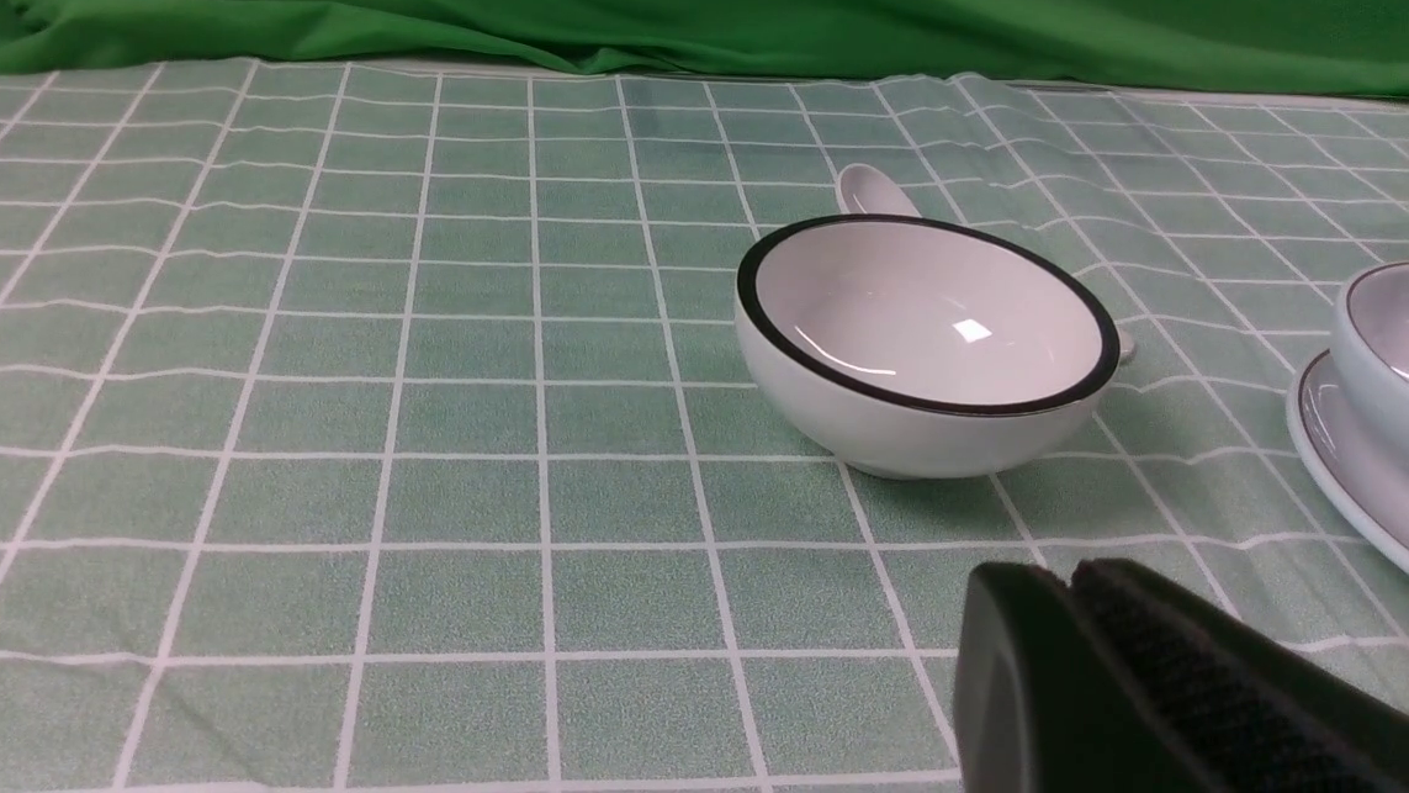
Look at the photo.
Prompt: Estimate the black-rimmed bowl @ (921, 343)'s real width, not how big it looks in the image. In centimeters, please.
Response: 11.2 centimeters.

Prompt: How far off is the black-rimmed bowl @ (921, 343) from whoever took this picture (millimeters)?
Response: 378 millimeters.

